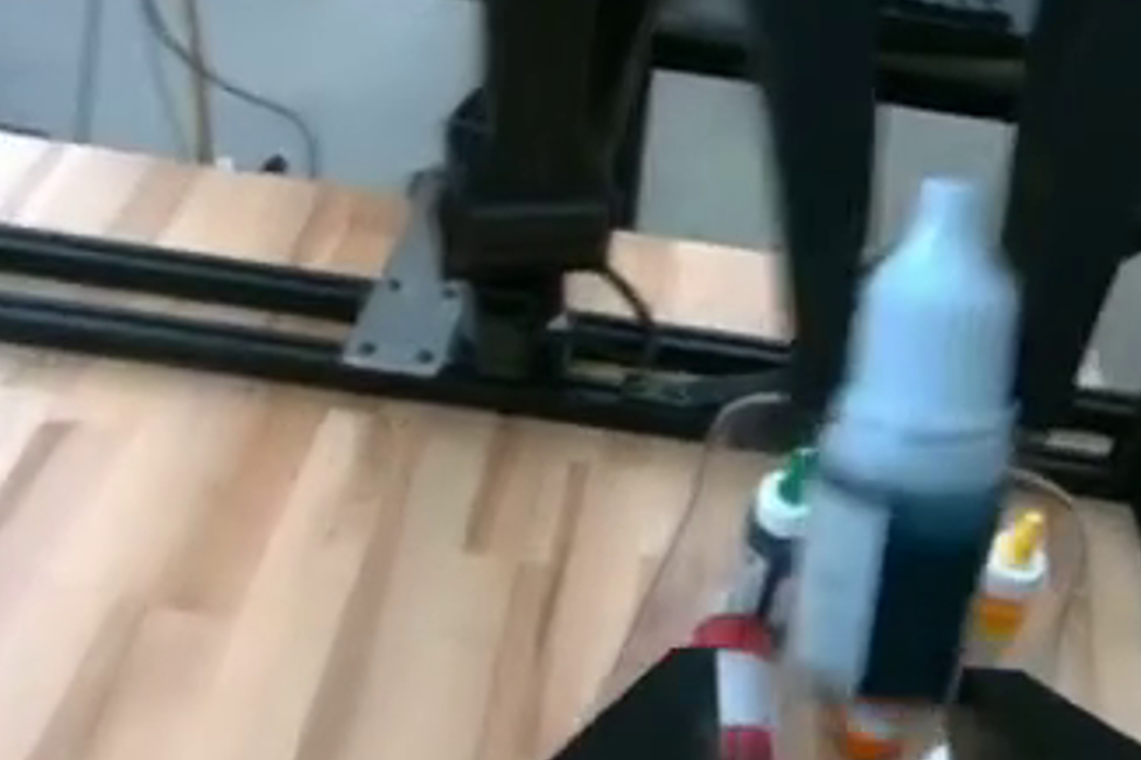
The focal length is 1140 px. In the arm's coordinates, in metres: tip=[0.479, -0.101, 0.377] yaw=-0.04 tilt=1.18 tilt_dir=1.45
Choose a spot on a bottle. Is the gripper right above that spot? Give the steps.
Bottle: pixel (918, 436)
Spot straight below the gripper: (850, 702)
Gap right in the picture ~ -0.001 m
Gap up in the picture ~ 0.006 m
Picture right, in the arm's axes = (cos(yaw), sin(yaw)) = (cos(-0.04), sin(-0.04)) = (0.999, -0.040)
Picture up, in the arm's axes = (-sin(yaw), cos(yaw)) = (0.040, 0.999)
Move = gap right * picture right + gap up * picture up = -0.001 * (0.999, -0.040) + 0.006 * (0.040, 0.999) = (-0.001, 0.006) m
Target = tip + move = (0.479, -0.101) + (-0.001, 0.006) = (0.478, -0.095) m
Length of the move = sqrt((-0.001)**2 + 0.006**2) = 0.006 m
Lined up (within 0.02 m)? 0.006 < 0.02, so yes
